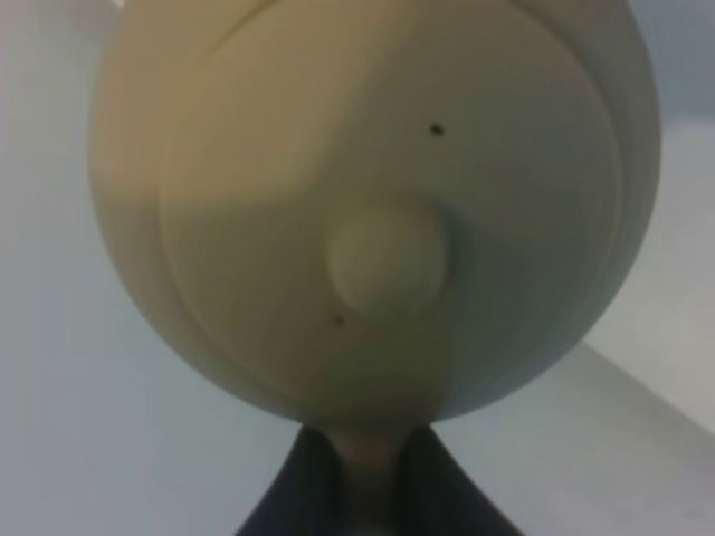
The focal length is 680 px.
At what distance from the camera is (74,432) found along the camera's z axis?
1.023 feet

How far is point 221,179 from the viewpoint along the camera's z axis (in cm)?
8.9

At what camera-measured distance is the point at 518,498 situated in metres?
0.355

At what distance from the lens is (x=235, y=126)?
87 millimetres

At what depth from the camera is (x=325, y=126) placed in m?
0.086

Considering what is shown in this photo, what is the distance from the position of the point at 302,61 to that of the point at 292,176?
0.047ft

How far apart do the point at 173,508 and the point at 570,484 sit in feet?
0.652

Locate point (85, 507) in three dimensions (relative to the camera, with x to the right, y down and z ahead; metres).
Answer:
(-0.127, 0.113, 0.322)

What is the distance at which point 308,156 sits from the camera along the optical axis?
87 millimetres

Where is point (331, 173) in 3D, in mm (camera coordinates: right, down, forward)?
(-3, -12, 87)

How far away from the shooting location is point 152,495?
32.4 cm

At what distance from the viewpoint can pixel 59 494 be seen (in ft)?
1.047

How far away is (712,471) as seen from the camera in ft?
1.156

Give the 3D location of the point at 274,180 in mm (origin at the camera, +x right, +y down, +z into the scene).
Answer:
(-11, -11, 88)

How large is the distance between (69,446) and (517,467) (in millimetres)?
218
